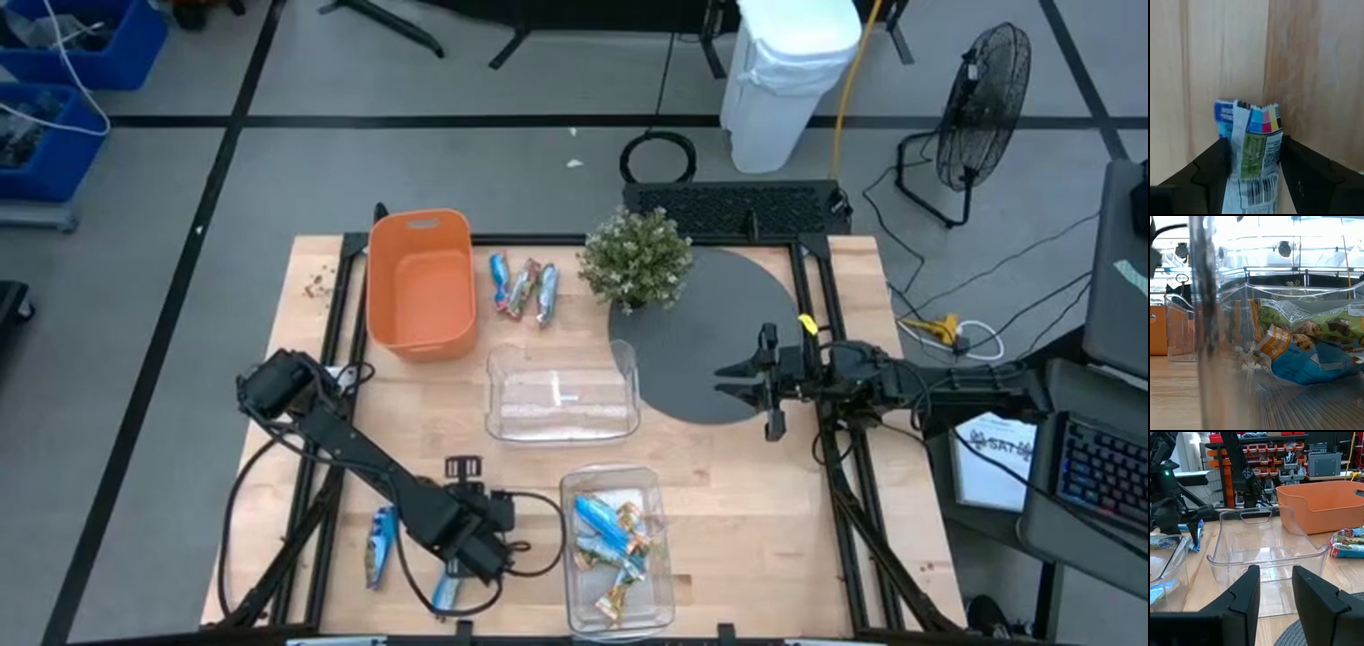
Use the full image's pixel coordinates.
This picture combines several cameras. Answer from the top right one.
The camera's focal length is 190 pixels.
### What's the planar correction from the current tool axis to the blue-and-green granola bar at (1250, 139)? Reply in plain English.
Jog 0.3 cm to the left and 0.9 cm up.

